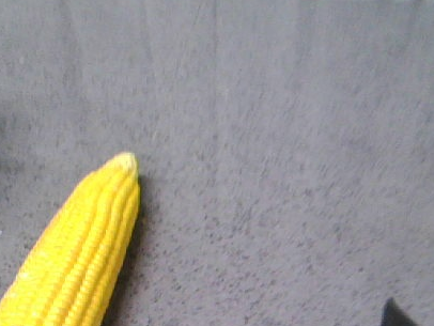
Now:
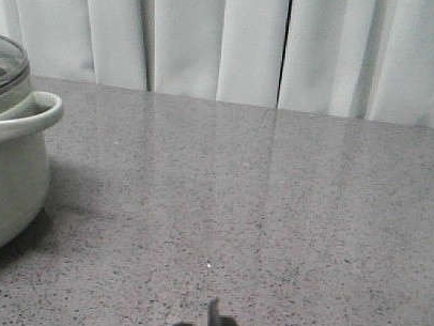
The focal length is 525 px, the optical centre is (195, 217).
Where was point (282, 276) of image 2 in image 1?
[233, 223]
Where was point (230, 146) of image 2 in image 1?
[162, 51]
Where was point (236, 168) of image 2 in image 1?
[171, 79]
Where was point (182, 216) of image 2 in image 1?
[107, 155]
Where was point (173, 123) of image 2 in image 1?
[91, 25]
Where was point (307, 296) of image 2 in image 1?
[263, 247]
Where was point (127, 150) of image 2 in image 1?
[36, 69]
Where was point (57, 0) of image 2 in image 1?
out of view
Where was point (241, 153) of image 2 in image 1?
[175, 58]
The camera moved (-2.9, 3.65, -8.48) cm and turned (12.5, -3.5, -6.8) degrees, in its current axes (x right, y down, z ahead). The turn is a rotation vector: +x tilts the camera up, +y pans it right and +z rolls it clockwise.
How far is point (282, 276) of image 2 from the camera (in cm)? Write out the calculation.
In image 1: (233, 223)
Lens distortion: small
Corrected for the turn = (233, 223) rotated by (-12.5, 3.5, 6.8) degrees = (259, 347)
Disparity in y = 347 − 276 = 71 px
Pixels from centre = 347 − 217 = 130 px
Depth = (focal length × move down − pixels from centre × move ahead) / disparity = (525 × 3.65 − 130 × (-8.48)) / 71 = (1916.25 − (-1102.4)) / 71 = 3018.65 / 71 = 42.5 cm
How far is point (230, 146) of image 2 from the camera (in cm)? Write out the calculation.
In image 1: (162, 51)
Lens distortion: small
Corrected for the turn = (162, 51) rotated by (-12.5, 3.5, 6.8) degrees = (207, 170)
Disparity in y = 170 − 146 = 24 px
Pixels from centre = 170 − 217 = -47 px
Depth = (focal length × move down − pixels from centre × move ahead) / disparity = (525 × 3.65 − (-47) × (-8.48)) / 24 = (1916.25 − 398.56) / 24 = 1517.69 / 24 = 63.2 cm
